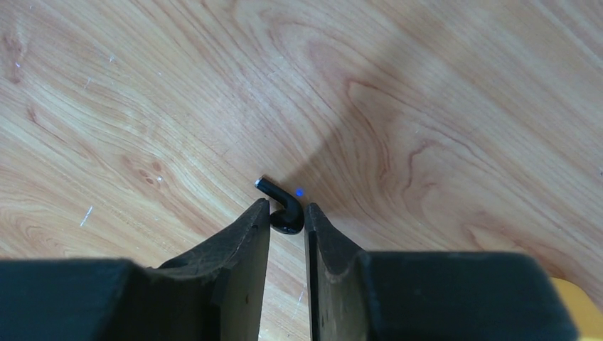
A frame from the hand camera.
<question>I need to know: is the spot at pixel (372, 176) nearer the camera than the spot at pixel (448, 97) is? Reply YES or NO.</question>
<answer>NO</answer>
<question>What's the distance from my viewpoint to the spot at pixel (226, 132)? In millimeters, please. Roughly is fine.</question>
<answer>145</answer>
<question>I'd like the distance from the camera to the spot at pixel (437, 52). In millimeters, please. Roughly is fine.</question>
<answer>112</answer>
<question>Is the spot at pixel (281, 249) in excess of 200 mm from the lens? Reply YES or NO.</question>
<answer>NO</answer>
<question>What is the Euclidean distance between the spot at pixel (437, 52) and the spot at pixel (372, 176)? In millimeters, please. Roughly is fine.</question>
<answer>56</answer>
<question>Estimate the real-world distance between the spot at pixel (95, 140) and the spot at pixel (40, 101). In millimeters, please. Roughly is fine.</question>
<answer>36</answer>
